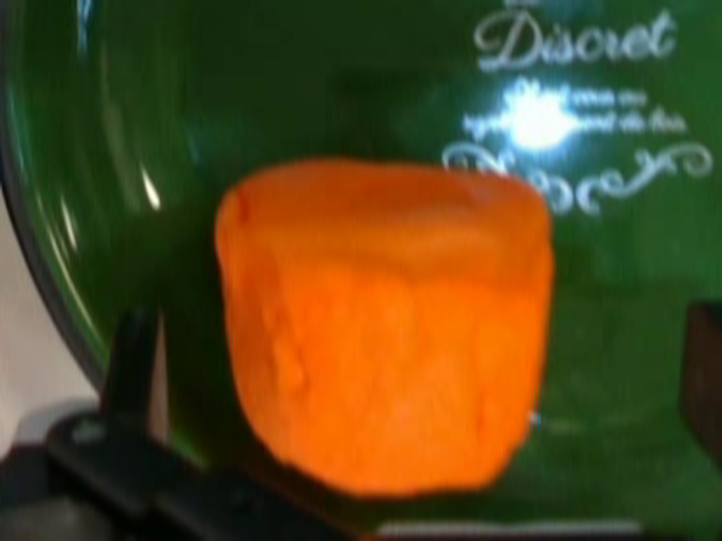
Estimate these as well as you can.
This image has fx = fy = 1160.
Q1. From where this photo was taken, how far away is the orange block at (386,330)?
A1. 19.1 cm

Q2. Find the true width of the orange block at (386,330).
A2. 5.6 cm

